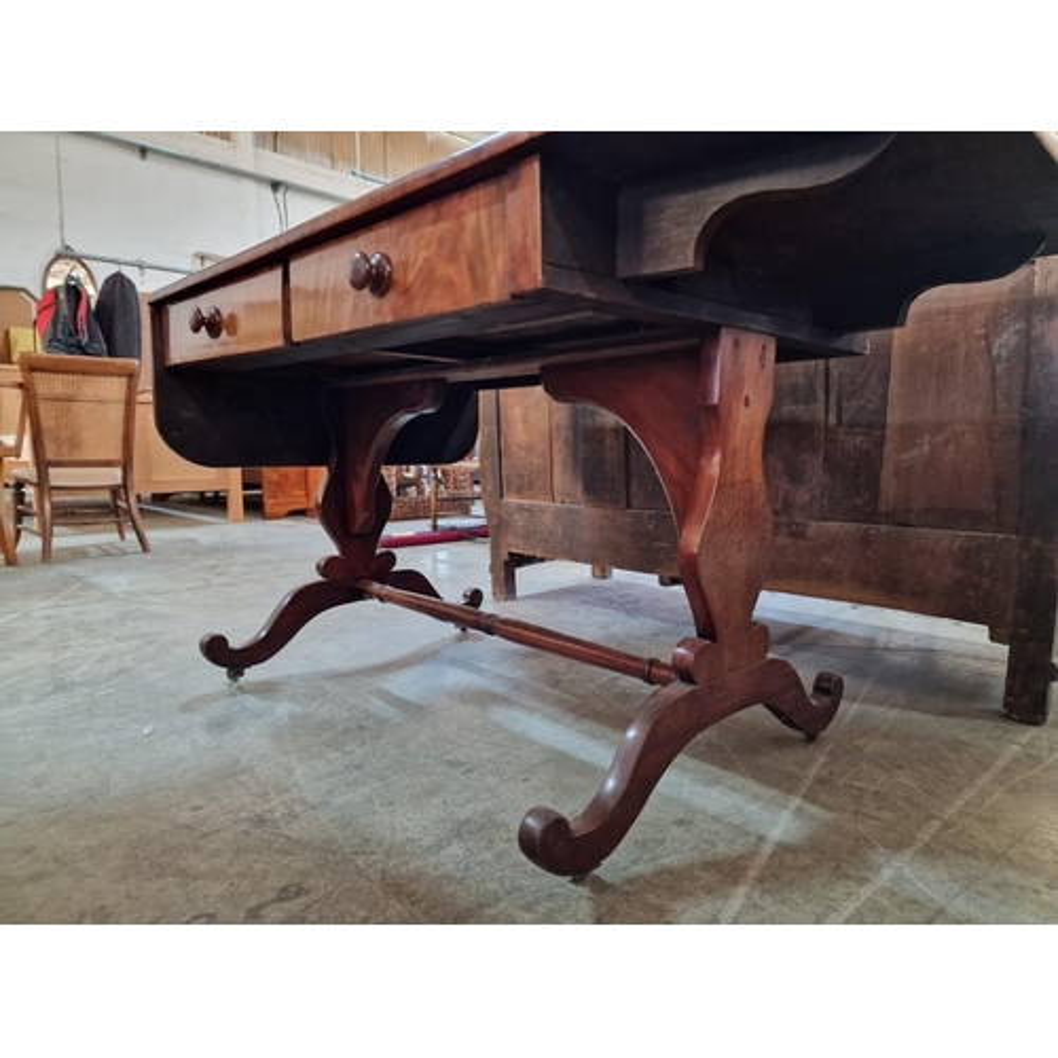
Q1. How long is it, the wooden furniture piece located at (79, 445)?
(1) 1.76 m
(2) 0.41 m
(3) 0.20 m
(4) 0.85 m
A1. 4

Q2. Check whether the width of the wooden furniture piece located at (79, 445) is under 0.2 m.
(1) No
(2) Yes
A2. 1

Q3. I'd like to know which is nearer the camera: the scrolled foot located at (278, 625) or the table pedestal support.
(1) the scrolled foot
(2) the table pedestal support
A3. 2

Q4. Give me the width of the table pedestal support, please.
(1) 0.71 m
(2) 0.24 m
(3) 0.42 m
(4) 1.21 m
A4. 1

